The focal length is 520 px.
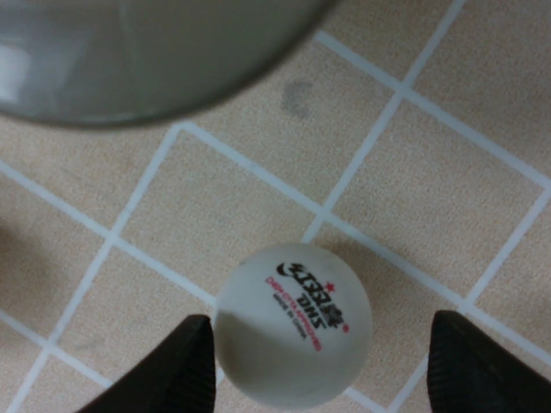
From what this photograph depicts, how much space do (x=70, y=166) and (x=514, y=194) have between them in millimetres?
125

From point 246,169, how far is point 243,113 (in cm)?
1.5

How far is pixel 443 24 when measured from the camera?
136 millimetres

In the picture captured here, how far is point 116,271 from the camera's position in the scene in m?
0.156

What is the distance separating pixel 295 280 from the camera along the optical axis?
0.379ft

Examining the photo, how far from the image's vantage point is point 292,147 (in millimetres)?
145

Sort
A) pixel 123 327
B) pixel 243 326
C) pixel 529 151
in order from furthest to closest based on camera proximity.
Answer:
pixel 123 327 > pixel 529 151 > pixel 243 326

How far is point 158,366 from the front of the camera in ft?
0.304

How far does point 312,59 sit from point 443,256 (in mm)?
65

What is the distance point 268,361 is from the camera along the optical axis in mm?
112

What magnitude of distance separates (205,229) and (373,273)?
5.0cm

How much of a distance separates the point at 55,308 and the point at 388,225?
101mm

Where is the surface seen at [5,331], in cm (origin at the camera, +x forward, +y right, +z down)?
(16.3, -8.2, 3.8)

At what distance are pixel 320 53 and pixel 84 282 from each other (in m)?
0.095

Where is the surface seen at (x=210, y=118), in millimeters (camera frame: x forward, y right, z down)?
(147, -18, -25)

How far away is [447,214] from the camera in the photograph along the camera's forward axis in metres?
0.142

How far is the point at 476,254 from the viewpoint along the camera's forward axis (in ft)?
0.467

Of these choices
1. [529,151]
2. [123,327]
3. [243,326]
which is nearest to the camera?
[243,326]

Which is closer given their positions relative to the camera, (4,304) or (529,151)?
(529,151)

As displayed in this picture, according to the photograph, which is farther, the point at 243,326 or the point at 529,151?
the point at 529,151

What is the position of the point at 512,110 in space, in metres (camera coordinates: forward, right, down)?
(0.137, 0.063, -0.026)

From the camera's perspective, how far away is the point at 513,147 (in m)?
0.138
